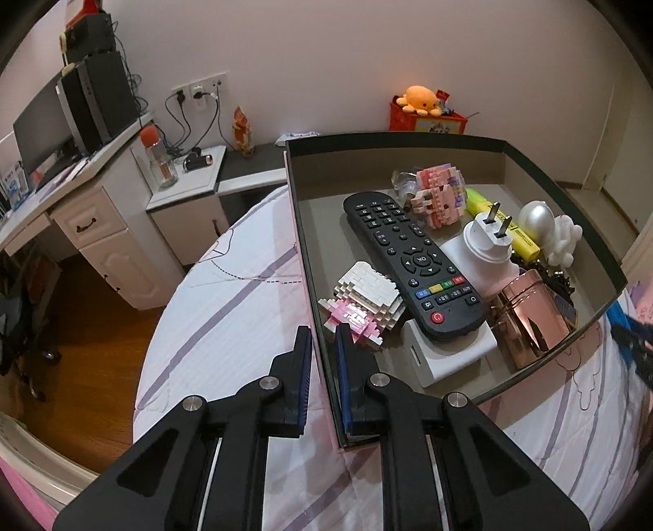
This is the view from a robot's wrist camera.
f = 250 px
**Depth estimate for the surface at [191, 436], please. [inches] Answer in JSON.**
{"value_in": 2}

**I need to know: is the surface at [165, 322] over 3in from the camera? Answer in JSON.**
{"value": true}

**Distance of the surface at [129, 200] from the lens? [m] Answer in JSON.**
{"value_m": 0.66}

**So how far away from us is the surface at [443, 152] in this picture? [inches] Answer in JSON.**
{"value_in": 9}

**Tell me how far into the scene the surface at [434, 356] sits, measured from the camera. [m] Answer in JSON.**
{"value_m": 0.12}

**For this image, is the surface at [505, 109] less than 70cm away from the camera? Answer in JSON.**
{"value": false}

